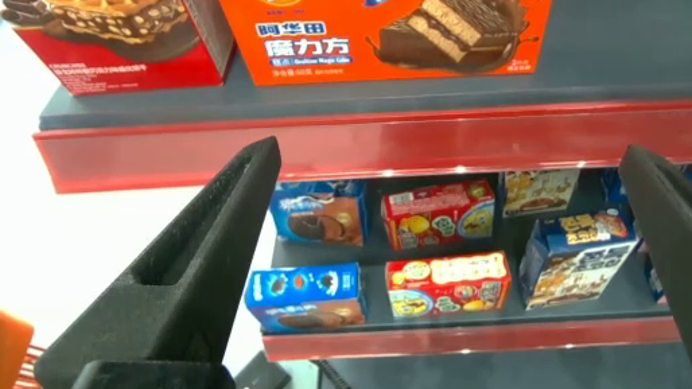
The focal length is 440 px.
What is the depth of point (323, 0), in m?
0.227
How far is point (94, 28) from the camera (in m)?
0.244
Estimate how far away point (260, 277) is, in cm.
57.5
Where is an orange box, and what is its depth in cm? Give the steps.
Location: (368, 7)
Opposite edges: (224, 9), (549, 9)
Size in pixels = 549 - 224 = 325 px
Physical size: about 17.2 cm
Depth = focal length * physical size / size in pixels = 440 * 17.2 / 325 = 23.3 cm
